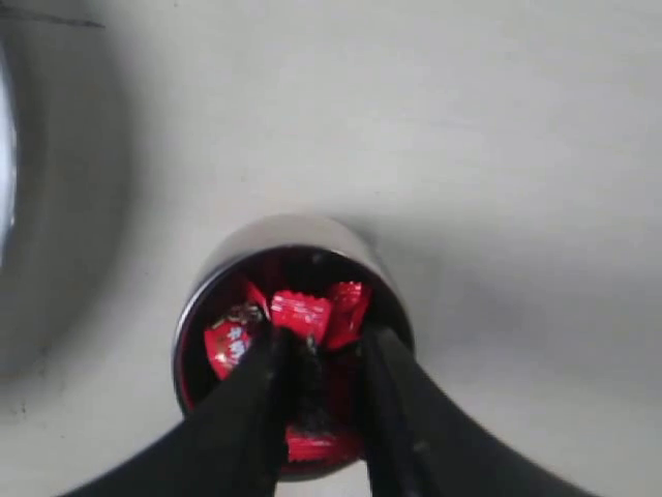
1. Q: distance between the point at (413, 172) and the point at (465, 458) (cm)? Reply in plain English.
The point at (465, 458) lies at a distance from the point at (413, 172) of about 15.6cm.
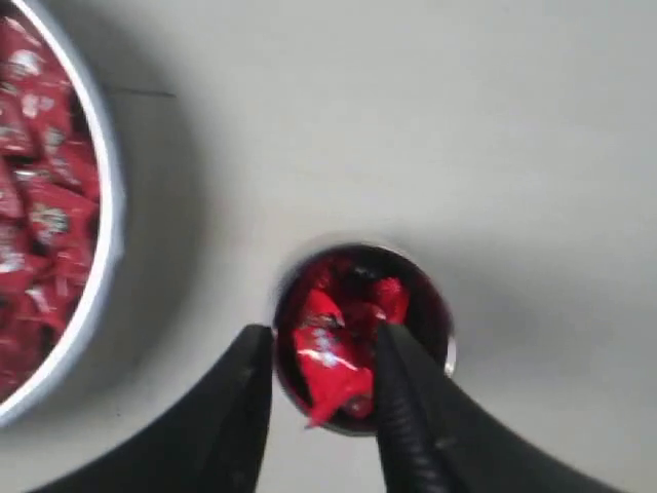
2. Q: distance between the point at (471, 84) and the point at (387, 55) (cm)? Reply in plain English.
The point at (387, 55) lies at a distance from the point at (471, 84) of about 4.5cm.
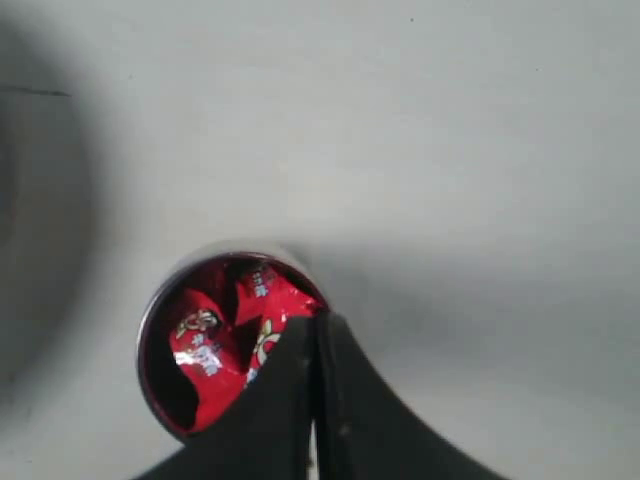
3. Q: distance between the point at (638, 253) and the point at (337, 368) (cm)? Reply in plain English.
The point at (337, 368) lies at a distance from the point at (638, 253) of about 25.5cm.
